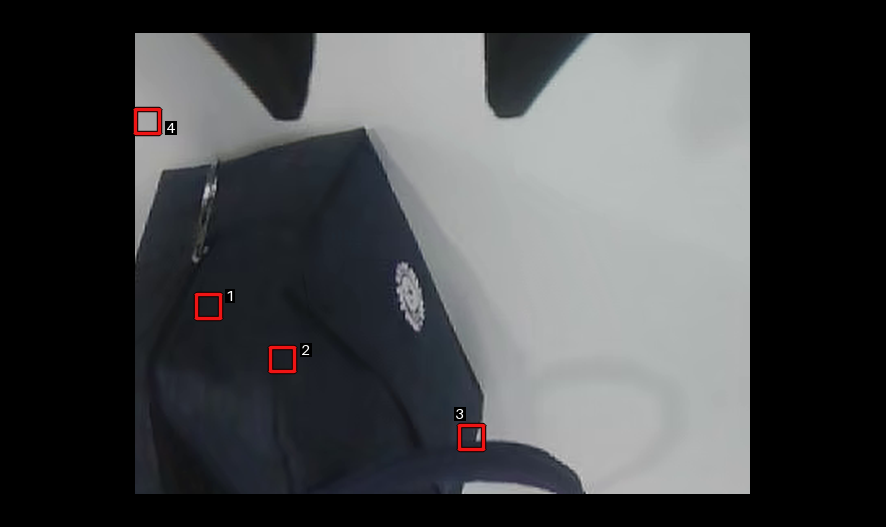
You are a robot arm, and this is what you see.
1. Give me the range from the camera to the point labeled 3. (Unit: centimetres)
46.3
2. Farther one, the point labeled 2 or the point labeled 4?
point labeled 4
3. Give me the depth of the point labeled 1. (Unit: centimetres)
30.9
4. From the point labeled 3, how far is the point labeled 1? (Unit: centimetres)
20.6
